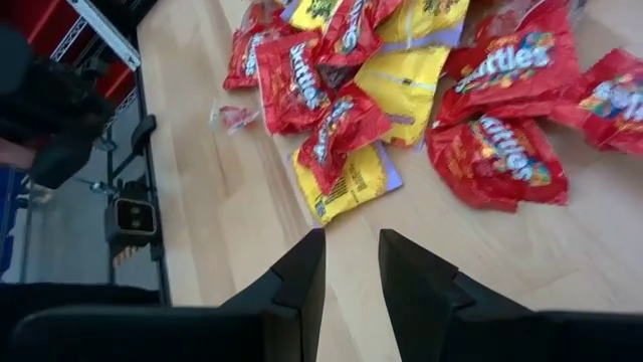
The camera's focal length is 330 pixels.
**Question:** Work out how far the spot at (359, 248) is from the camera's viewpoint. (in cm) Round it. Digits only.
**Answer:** 24

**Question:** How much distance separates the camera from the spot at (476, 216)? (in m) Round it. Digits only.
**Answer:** 0.20

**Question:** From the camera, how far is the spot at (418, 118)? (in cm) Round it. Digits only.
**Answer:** 23

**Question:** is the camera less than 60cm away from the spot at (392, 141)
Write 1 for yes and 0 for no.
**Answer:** 1

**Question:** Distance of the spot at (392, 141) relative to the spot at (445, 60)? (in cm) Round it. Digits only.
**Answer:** 7

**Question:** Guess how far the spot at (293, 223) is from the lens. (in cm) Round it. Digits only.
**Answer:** 28

